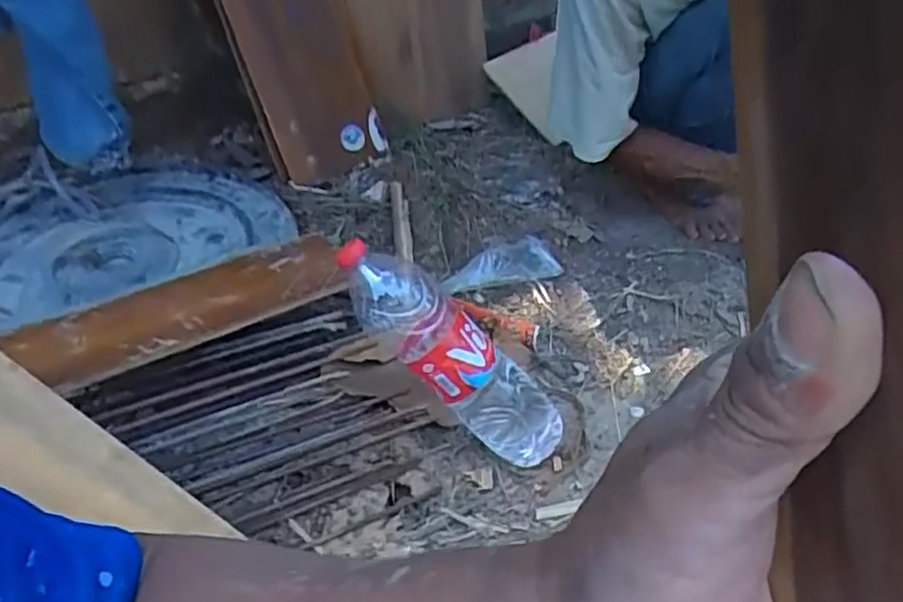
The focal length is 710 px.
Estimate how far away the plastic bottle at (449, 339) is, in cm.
75.8
